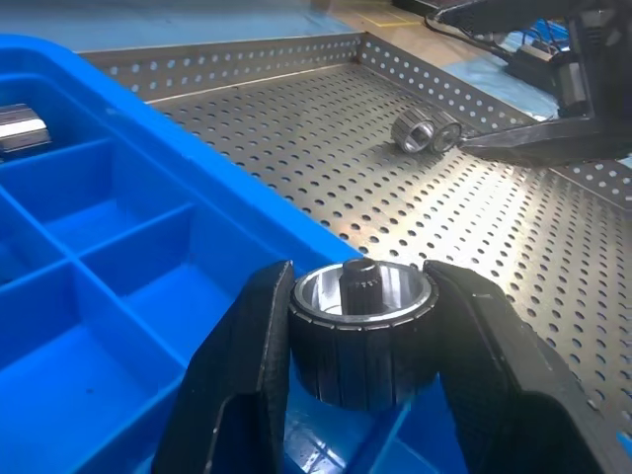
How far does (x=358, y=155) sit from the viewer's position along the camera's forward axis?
1.049ft

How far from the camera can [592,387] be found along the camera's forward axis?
20.5cm

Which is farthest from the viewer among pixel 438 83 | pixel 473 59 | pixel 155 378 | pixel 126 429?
pixel 473 59

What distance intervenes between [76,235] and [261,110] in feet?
0.647

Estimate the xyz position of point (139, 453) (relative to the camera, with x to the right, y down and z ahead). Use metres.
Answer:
(-0.047, 0.058, 0.102)

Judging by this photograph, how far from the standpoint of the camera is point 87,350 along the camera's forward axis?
0.441ft

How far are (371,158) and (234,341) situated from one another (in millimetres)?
279

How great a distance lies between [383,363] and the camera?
7.4 cm

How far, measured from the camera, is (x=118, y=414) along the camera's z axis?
0.405ft

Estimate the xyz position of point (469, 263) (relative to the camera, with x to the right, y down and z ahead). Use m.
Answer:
(0.102, 0.017, 0.256)

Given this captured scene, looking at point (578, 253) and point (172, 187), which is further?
point (578, 253)

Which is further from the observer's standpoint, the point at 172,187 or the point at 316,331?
the point at 172,187

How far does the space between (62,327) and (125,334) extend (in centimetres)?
3.0

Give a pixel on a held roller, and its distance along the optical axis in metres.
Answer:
[363,331], 0.072 metres

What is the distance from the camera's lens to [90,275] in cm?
12.1

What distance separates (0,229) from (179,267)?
2.58 inches

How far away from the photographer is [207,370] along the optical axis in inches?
2.33

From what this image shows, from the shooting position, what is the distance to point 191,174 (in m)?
0.155
